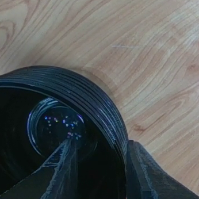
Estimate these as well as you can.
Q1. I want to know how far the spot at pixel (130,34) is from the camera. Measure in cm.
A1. 27.4 cm

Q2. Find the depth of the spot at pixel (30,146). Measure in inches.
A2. 9.2 in

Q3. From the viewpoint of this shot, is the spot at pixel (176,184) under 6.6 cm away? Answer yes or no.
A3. no

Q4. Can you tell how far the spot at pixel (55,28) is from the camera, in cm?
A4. 27.9 cm

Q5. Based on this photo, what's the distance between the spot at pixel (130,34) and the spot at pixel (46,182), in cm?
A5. 19.3 cm

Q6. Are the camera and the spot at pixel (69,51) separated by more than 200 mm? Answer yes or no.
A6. yes

